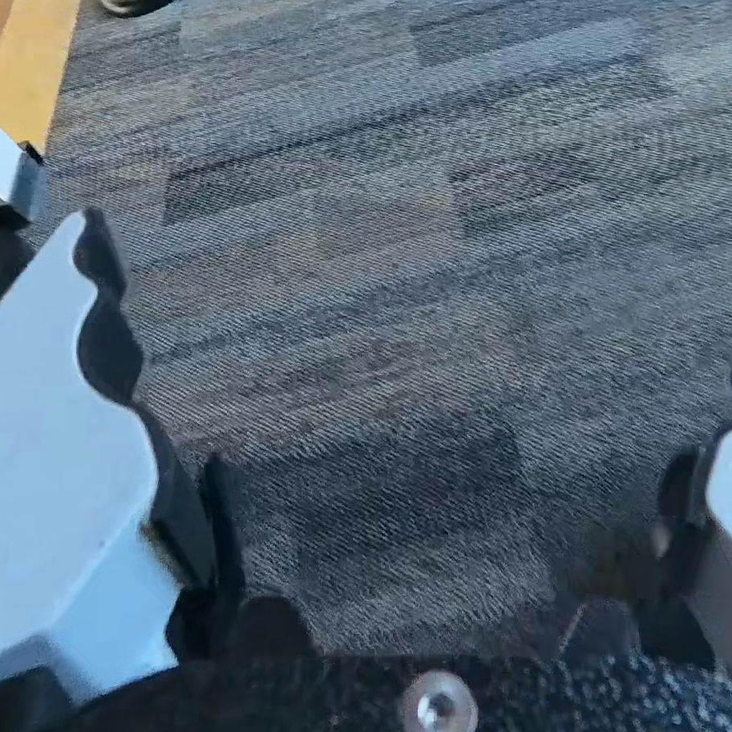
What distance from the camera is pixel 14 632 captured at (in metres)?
0.067

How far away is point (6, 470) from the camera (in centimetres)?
8.0

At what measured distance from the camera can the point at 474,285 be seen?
40.30 inches

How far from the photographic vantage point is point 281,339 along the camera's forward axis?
3.541 ft

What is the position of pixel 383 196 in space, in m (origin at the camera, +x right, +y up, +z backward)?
(0.037, 0.327, -1.149)

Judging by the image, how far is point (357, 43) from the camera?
135.3cm

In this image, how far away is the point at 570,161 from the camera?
1.072 metres

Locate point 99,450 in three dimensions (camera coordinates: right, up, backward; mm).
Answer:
(-30, -8, -82)

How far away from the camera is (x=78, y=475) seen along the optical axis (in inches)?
3.11

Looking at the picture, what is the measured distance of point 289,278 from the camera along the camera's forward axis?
112.6 centimetres

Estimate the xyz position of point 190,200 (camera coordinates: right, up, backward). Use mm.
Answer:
(-338, 344, -1273)

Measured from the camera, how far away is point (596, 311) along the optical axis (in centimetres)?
94.6
